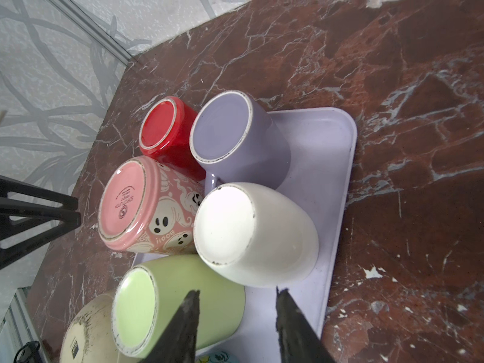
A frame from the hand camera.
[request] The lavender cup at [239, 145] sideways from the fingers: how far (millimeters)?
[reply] 6 millimeters to the right
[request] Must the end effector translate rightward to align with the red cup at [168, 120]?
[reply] No
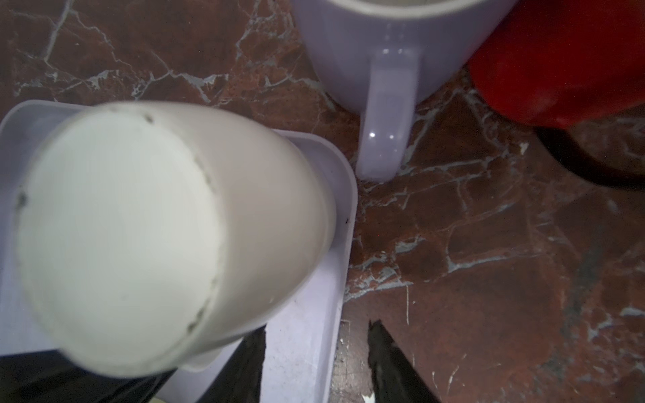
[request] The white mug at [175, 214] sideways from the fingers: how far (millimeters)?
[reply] 26 millimeters to the left
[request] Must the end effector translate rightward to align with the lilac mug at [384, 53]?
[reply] Yes
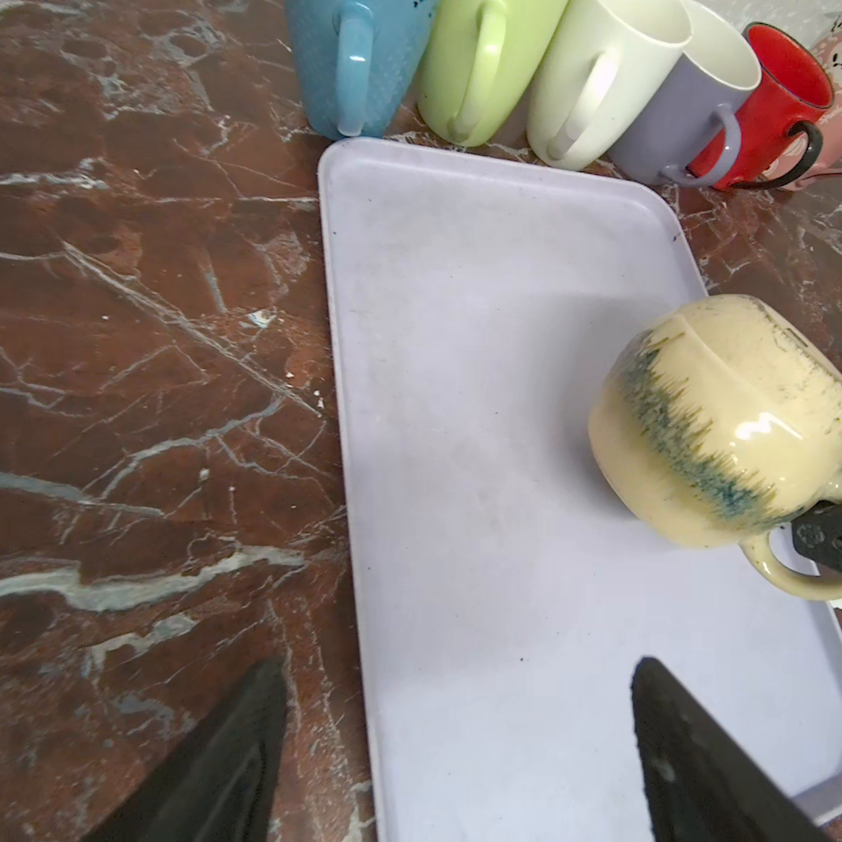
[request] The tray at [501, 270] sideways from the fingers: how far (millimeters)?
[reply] 28 millimeters to the right
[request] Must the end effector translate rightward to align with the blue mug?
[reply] No
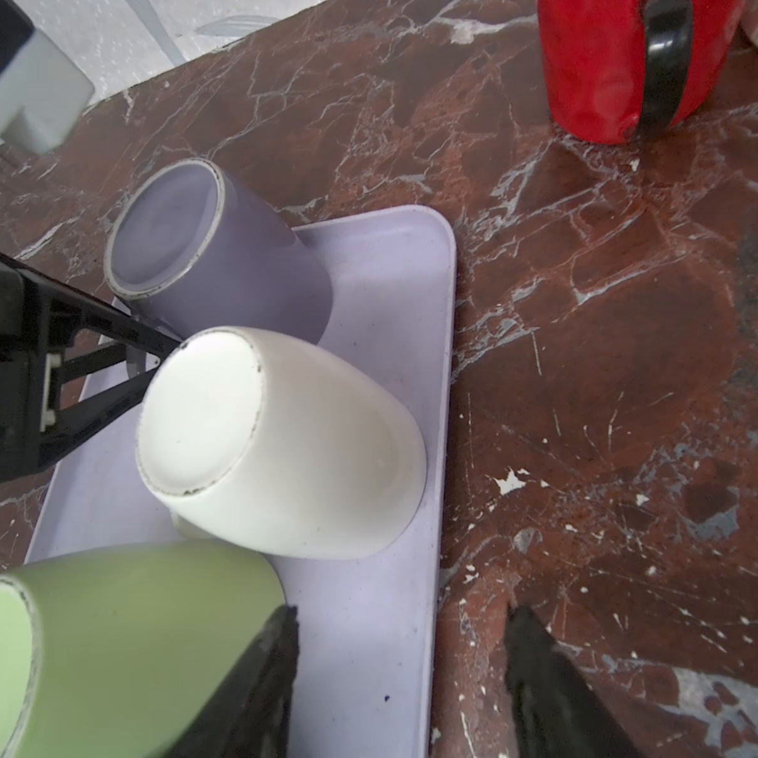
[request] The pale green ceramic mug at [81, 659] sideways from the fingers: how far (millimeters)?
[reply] 95 millimeters to the left
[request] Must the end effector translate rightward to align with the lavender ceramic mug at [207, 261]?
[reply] No
